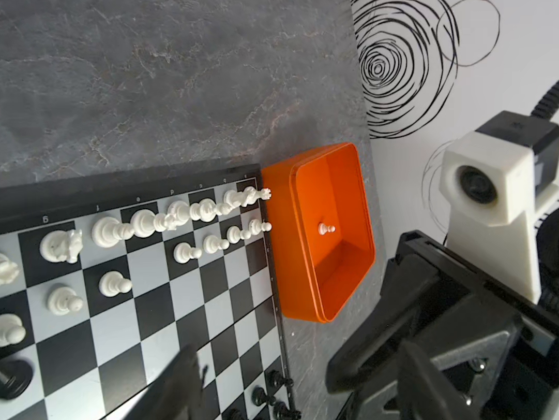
Operator: The white pawn seen at (6, 331) within 130 mm of the fingers' ends? Reply YES or NO.
Robot: NO
